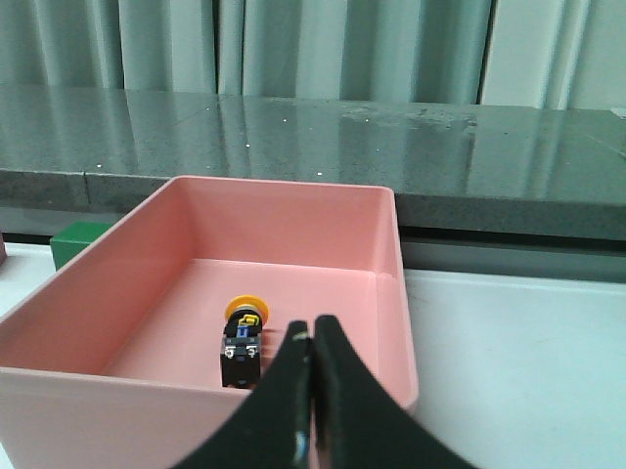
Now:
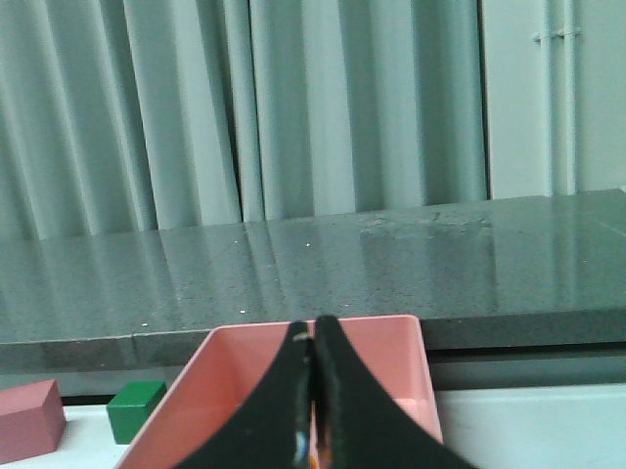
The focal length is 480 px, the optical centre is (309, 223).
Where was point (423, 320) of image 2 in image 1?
[397, 194]
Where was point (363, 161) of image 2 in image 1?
[354, 44]
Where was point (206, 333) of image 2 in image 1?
[165, 181]
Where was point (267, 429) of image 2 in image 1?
on the gripper
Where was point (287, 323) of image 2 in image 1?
[254, 180]
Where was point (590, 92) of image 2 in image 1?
[604, 0]
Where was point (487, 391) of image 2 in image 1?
[448, 273]
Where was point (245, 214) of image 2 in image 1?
[220, 87]
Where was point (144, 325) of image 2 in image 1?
[98, 166]
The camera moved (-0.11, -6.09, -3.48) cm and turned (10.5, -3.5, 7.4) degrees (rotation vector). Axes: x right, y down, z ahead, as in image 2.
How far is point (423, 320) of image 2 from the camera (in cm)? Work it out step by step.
Same point in image 1: (397, 194)
Lens distortion: small
Without the rotation = (397, 194) rotated by (-10.5, 3.5, -7.4) degrees = (429, 269)
Parallax in y = 269 − 320 = -51 px
Pixels from centre = 269 − 223 = 46 px
Depth = (focal length × move down − pixels from centre × move ahead) / parallax = (480 × (-6.09) − 46 × (-3.48)) / (-51) = (-2923.2 − (-160.08)) / (-51) = -2763.12 / (-51) = 54.2 cm
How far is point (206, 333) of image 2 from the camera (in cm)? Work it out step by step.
Same point in image 1: (165, 181)
Lens distortion: small
Without the rotation = (165, 181) rotated by (-10.5, 3.5, -7.4) degrees = (197, 286)
Parallax in y = 286 − 333 = -47 px
Pixels from centre = 286 − 223 = 63 px
Depth = (focal length × move down − pixels from centre × move ahead) / parallax = (480 × (-6.09) − 63 × (-3.48)) / (-47) = (-2923.2 − (-219.24)) / (-47) = -2703.96 / (-47) = 57.5 cm
